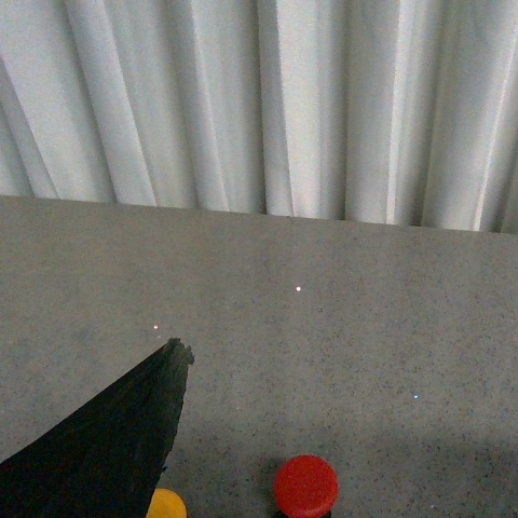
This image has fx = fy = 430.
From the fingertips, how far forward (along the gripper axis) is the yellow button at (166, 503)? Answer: 6.0cm
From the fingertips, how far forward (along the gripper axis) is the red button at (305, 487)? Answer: 6.8cm
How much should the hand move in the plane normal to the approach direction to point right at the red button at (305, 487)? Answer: 1.6cm left; 15.9cm down
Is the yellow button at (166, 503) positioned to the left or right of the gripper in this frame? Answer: Left
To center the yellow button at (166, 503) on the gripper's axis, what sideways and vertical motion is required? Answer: 9.2cm left; 16.0cm down
